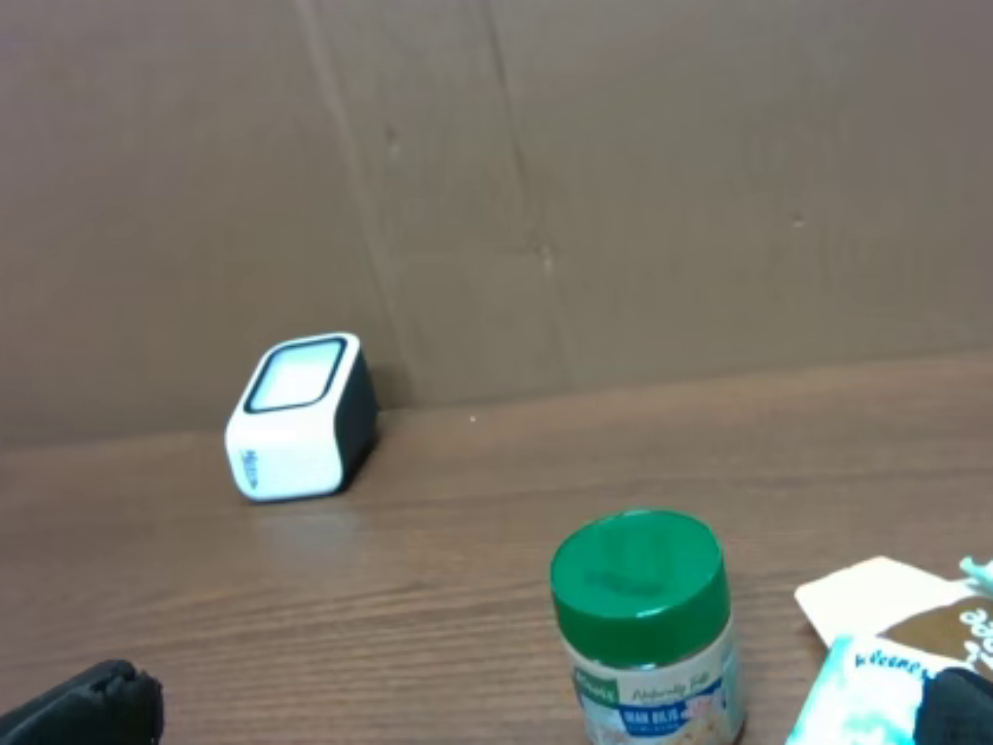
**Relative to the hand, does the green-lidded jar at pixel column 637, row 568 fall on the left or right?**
Right for the green-lidded jar.

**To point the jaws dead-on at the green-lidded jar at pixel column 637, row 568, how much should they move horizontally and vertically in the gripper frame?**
It's 3.0 centimeters right and 9.4 centimeters down in the gripper's frame.

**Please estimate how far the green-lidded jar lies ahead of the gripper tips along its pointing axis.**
About 16.2 centimeters along the axis.

